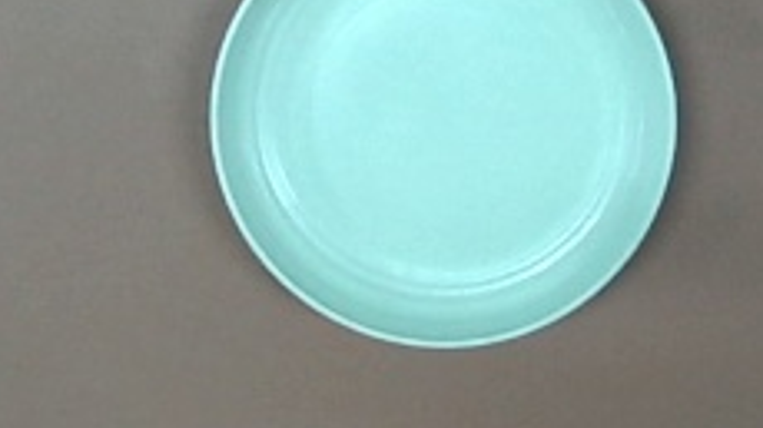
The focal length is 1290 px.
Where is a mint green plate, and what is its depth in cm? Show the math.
Pixel: (446, 104)
Opposite edges: (213, 119), (675, 119)
Size in pixels = 675 − 213 = 462 px
Actual size ≈ 19.9 cm
Depth = focal length × actual size ÷ size in pixels = 1290 × 19.9 ÷ 462 = 55.6 cm
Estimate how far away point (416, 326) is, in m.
0.574
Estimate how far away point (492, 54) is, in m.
0.567
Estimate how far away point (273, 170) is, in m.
0.572
